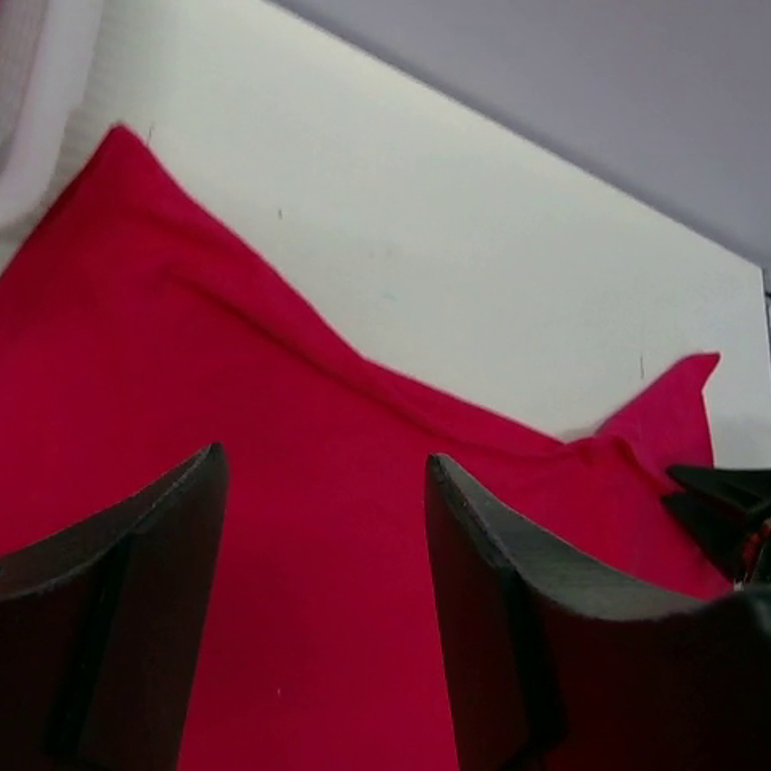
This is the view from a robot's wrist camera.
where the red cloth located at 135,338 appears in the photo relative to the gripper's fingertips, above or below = above
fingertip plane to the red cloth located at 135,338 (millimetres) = 145
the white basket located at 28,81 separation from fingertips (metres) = 0.186
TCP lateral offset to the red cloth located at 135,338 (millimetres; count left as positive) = 107
